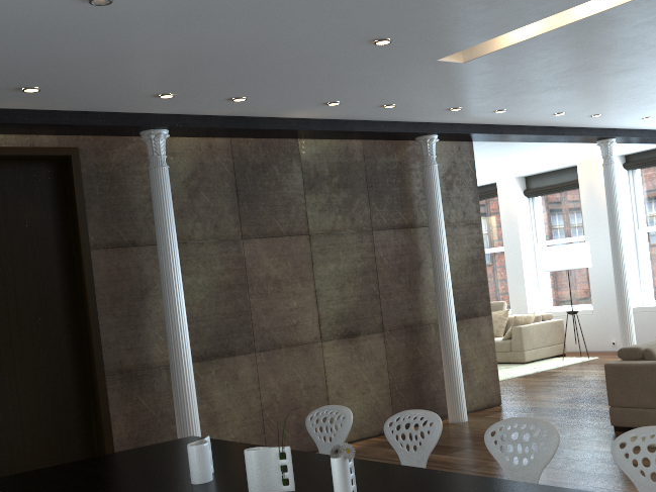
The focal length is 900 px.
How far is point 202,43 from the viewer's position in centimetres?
536

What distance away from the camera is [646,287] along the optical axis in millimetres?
13459

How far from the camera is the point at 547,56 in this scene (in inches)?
257

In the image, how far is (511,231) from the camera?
15.2 meters

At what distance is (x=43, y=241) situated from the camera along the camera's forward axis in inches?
283

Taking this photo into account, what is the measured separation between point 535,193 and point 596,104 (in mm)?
6289

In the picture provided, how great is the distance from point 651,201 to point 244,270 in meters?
7.87

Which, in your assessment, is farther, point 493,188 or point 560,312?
point 493,188

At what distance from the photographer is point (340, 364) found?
844 centimetres

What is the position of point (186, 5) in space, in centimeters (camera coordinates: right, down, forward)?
(-71, -121, 464)

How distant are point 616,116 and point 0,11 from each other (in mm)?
7039

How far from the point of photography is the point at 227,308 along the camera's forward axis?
781cm

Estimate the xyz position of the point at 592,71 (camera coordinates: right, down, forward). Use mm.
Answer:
(2140, -1413, 7214)

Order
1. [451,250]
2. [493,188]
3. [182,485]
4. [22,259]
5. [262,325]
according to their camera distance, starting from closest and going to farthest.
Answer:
[182,485]
[22,259]
[262,325]
[451,250]
[493,188]

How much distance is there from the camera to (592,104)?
8781 millimetres

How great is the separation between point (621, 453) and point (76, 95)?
4.47 m

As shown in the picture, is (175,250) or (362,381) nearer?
(175,250)

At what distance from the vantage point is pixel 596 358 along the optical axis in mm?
12918

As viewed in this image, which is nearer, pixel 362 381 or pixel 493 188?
pixel 362 381

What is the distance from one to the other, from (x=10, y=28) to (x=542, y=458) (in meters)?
3.38

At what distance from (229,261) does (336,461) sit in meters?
4.95

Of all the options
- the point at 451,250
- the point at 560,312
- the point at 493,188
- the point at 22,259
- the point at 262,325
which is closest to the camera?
the point at 22,259

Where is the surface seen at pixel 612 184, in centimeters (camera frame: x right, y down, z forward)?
(343, -75, 1070)
